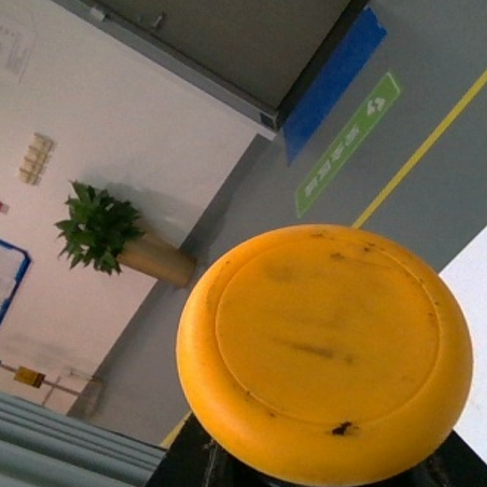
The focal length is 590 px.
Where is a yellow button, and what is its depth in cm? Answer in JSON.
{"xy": [325, 346], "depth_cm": 7.3}
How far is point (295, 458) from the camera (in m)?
0.068
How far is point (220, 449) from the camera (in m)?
0.079
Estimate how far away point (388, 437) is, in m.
0.068
